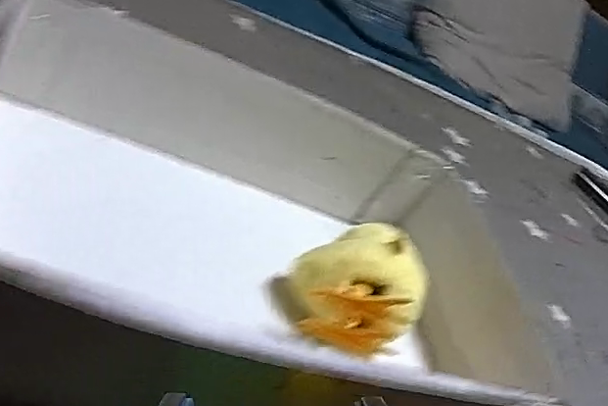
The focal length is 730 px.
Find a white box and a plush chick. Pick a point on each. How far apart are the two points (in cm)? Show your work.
White box: pixel (126, 190), depth ~ 37.1 cm
Plush chick: pixel (360, 288), depth ~ 34.7 cm
Gap across the image ~ 12.8 cm
Depth gap = 37.1 - 34.7 = 2.4 cm
Straight-line distance = sqrt(gap across the image**2 + depth gap**2) = sqrt(12.8**2 + 2.4**2) = 13.0 cm
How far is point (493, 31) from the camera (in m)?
2.089
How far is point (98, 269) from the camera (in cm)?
31.9
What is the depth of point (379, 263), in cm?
35.0
